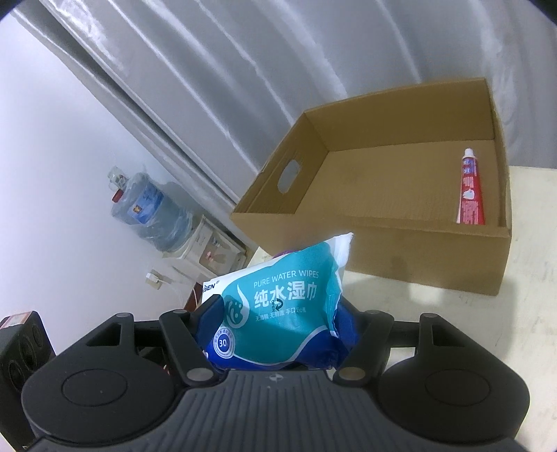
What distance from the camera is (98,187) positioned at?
1.06 metres

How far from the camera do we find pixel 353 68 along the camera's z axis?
1.477 feet

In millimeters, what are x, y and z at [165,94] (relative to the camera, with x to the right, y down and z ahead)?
(-306, -393, 597)

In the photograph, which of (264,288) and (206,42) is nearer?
(264,288)

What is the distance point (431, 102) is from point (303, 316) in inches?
16.23

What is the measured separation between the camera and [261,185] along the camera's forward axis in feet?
1.47

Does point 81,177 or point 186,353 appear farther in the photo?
point 81,177

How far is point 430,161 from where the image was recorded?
373 mm

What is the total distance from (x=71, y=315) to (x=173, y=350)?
1383mm

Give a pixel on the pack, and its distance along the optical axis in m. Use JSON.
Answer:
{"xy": [278, 306], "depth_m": 0.118}

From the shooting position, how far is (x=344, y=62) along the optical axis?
1.464 ft

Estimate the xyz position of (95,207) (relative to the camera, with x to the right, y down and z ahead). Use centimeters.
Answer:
(-89.2, -14.1, 105.3)

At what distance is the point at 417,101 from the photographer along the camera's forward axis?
0.34 m

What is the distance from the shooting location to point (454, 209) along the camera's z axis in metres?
0.31

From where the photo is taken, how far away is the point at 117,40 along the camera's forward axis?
0.46 meters

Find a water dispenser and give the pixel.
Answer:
[156, 215]

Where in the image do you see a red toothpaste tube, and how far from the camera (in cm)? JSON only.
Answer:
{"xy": [470, 187], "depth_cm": 27.7}

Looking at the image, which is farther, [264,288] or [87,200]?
[87,200]

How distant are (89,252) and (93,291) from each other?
0.670ft

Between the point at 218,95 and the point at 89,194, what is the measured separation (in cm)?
87.9
